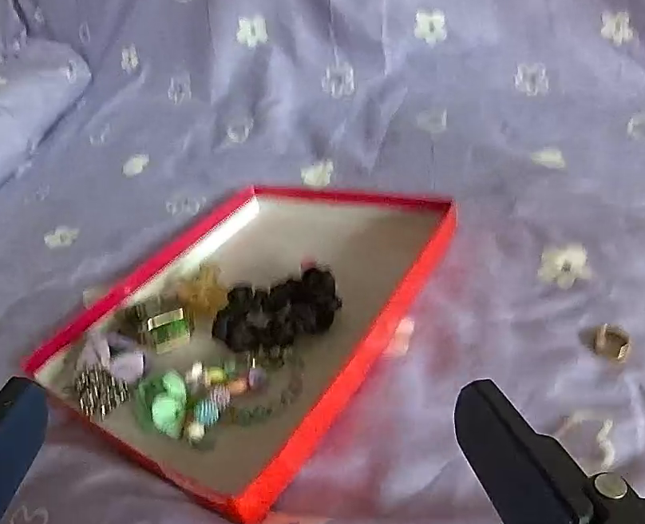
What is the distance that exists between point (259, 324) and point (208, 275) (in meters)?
0.07

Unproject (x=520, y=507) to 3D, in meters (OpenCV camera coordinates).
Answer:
(0.040, 0.047, 0.082)

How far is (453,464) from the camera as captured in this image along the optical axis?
0.22 metres

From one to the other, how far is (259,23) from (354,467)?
0.57 metres

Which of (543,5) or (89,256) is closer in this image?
(89,256)

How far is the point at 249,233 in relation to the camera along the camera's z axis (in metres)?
0.45

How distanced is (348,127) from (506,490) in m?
0.51

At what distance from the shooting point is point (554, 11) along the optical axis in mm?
505

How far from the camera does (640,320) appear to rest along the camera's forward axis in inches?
10.62

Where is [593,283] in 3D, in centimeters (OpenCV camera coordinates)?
(19.0, 1.6, 30.6)

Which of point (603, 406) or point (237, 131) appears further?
point (237, 131)

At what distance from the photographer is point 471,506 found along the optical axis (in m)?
0.19

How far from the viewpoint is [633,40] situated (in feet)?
1.53

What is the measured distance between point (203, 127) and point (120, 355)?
1.315 ft

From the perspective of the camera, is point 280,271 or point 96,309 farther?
point 280,271

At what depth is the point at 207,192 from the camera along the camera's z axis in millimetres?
520

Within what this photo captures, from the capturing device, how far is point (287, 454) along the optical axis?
21.1cm

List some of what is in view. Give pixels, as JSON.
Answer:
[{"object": "small ring", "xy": [611, 343]}]
